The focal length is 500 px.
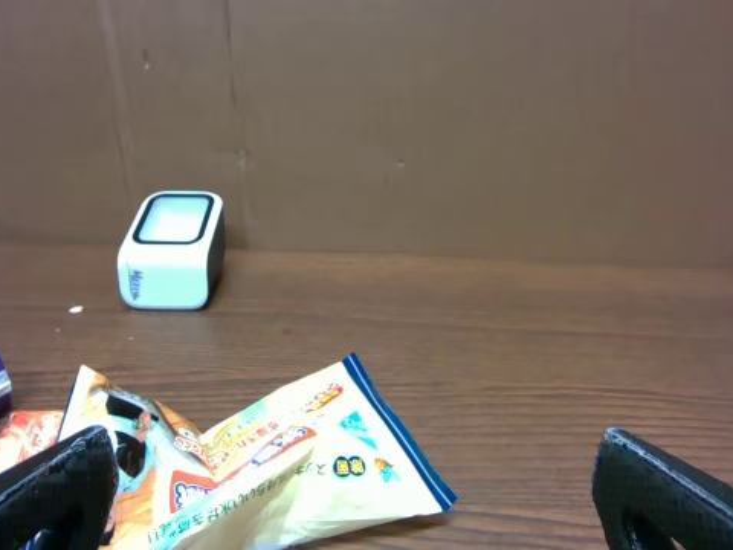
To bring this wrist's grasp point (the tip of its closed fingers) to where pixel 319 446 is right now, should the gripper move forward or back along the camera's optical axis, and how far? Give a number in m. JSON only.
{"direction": "forward", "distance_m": 0.190}

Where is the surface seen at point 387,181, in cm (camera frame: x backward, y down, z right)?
(-60.2, -11.4, 2.5)

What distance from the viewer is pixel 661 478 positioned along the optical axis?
75mm

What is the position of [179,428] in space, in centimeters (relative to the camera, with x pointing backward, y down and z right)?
(-29.3, 9.2, -11.2)

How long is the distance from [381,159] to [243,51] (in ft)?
0.643

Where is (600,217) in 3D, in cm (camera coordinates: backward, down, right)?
(-61.1, -7.0, 28.6)

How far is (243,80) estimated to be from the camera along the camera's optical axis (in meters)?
0.558

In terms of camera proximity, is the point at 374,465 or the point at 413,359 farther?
the point at 413,359

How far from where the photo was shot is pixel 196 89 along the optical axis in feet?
1.849

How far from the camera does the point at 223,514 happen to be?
22.8cm

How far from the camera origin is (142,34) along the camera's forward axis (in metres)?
0.539

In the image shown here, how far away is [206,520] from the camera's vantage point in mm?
224

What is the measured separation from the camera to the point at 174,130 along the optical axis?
58.4 cm

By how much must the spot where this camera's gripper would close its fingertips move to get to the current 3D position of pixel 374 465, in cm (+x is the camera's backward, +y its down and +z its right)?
(-18.9, 7.4, 0.8)

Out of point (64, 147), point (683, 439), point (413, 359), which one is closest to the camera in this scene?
point (683, 439)

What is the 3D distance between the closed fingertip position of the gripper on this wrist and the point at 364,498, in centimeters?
19.7

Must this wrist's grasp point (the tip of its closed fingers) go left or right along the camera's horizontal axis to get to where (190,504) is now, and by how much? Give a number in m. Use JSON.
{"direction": "left", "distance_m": 0.088}

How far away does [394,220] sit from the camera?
62.3 centimetres

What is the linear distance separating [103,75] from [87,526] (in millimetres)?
606

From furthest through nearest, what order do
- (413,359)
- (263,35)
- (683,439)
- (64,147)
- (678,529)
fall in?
(64,147), (263,35), (413,359), (683,439), (678,529)

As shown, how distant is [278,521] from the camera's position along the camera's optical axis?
255 millimetres

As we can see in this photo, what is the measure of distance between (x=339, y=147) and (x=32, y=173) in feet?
1.297

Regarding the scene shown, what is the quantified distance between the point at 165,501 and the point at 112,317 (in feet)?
0.957

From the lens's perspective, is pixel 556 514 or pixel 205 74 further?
pixel 205 74

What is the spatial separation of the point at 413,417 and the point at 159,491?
0.605 feet

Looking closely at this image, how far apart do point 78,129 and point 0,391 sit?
366mm

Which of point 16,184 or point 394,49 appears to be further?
point 16,184
